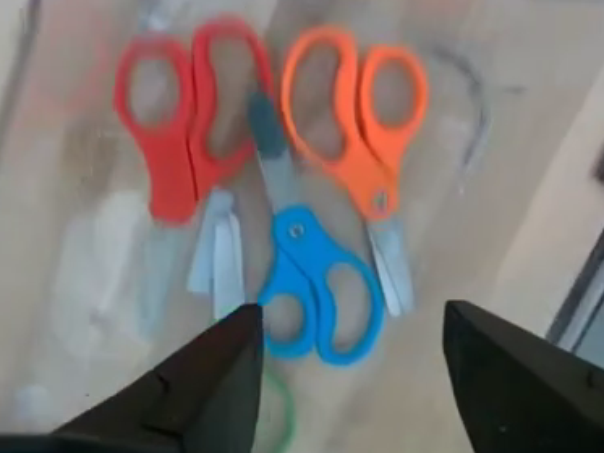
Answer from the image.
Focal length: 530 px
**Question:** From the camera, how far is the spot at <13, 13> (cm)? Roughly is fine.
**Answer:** around 18 centimeters

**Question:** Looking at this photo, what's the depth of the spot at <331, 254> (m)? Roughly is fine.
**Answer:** around 0.22 meters

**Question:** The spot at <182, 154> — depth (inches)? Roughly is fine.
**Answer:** around 8 inches

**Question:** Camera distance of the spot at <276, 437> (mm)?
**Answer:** around 249 millimeters

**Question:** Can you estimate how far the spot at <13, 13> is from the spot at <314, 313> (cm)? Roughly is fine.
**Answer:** around 16 centimeters

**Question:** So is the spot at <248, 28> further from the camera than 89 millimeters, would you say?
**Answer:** yep

